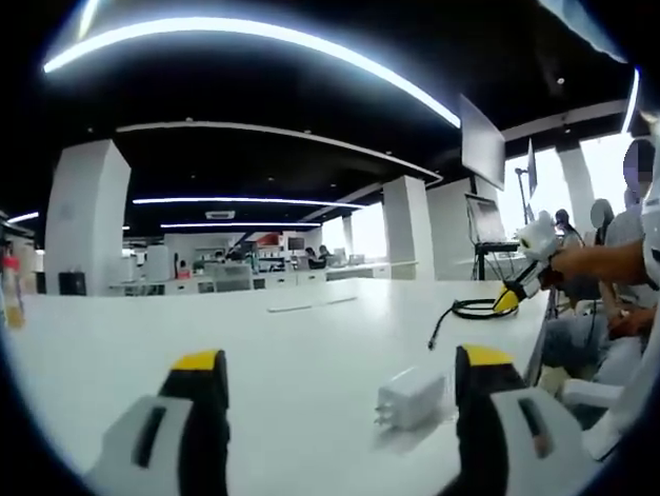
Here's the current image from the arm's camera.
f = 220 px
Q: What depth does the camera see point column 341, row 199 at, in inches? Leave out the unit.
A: 247.6
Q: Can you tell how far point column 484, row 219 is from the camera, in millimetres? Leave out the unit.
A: 884
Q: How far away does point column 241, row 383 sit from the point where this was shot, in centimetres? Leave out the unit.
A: 20.7
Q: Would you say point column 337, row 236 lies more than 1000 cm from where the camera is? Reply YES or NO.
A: NO
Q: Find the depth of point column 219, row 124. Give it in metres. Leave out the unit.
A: 2.330
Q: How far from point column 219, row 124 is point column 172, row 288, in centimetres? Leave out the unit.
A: 209.9
